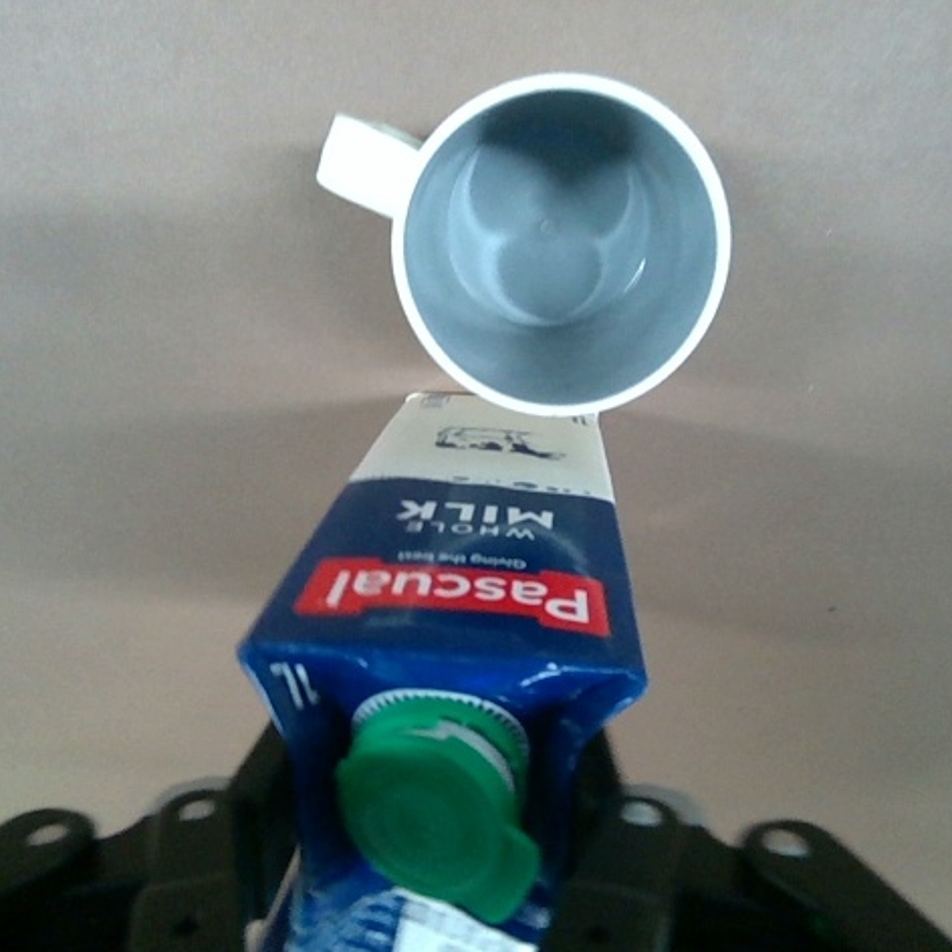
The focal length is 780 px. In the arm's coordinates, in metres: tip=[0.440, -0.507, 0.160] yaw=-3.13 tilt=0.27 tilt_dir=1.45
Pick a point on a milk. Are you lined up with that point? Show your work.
Milk: pixel (452, 650)
Where the gripper would land: (439, 772)
Offset right in the image ≈ 0.007 m
Offset up in the image ≈ 0.049 m
Image right, in the arm's axes = (cos(yaw), sin(yaw)) = (cos(-3.13), sin(-3.13)) = (-1.000, -0.012)
Image up, in the arm's axes = (-sin(yaw), cos(yaw)) = (0.012, -1.000)
Move = offset right × image right + offset up × image up = 0.007 × (-1.000, -0.012) + 0.049 × (0.012, -1.000) = (-0.006, -0.049) m
New position = tip + move = (0.440, -0.507) + (-0.006, -0.049) = (0.434, -0.556) m
Distance to move = √((-0.006)² + (-0.049)²) = 0.049 m
Lined up (within 0.02 m)? 0.049 ≥ 0.02, so no
